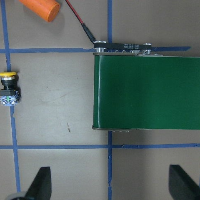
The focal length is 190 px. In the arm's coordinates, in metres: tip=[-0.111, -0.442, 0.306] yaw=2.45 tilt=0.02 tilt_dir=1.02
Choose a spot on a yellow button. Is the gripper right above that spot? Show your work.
Yellow button: at (9, 88)
Going straight down, the gripper lands at: (99, 112)
Offset right in the image ≈ -0.204 m
Offset up in the image ≈ 0.050 m
Image right, in the arm's axes = (cos(yaw), sin(yaw)) = (cos(2.45), sin(2.45)) = (-0.770, 0.638)
Image up, in the arm's axes = (-sin(yaw), cos(yaw)) = (-0.638, -0.770)
Move = offset right × image right + offset up × image up = -0.204 × (-0.770, 0.638) + 0.050 × (-0.638, -0.770) = (0.125, -0.169) m
Goal = tip + move = (-0.111, -0.442) + (0.125, -0.169) = (0.014, -0.611) m
Length of the move = √(0.125² + (-0.169)²) = 0.210 m
Lined up (within 0.02 m)? 0.210 ≥ 0.02, so no
